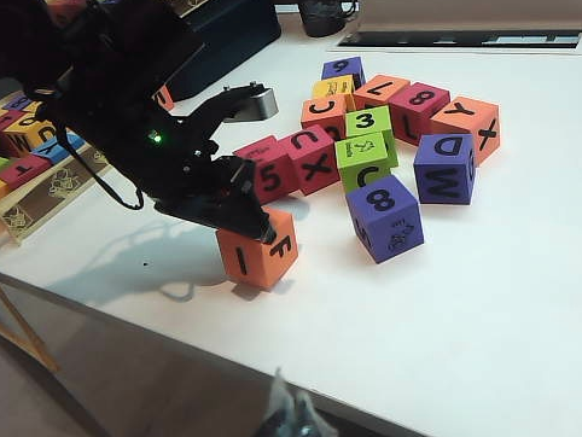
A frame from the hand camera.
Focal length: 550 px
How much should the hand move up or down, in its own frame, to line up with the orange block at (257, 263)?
down by 22.1 centimeters
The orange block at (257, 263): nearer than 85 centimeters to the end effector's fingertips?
yes
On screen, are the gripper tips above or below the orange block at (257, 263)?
below
